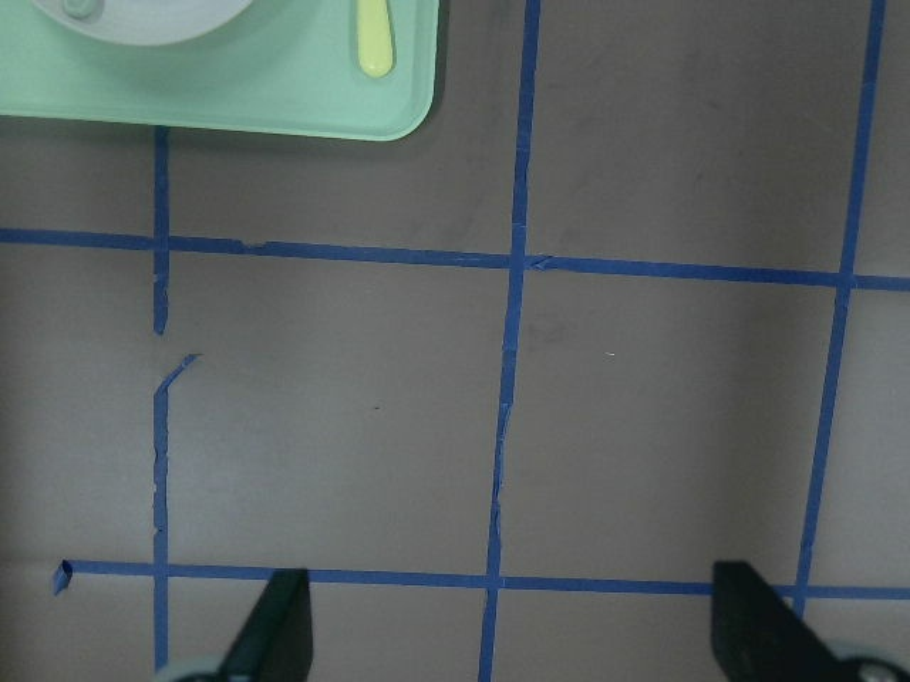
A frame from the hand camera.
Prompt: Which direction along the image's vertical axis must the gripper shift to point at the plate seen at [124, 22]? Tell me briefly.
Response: Camera frame says up.

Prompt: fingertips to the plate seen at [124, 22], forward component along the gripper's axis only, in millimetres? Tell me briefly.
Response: Something like 289 mm.

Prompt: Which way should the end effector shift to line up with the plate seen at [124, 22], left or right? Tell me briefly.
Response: The answer is left.

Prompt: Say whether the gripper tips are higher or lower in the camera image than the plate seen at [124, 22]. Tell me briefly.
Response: In the camera image, the gripper tips appear lower than the plate seen at [124, 22].

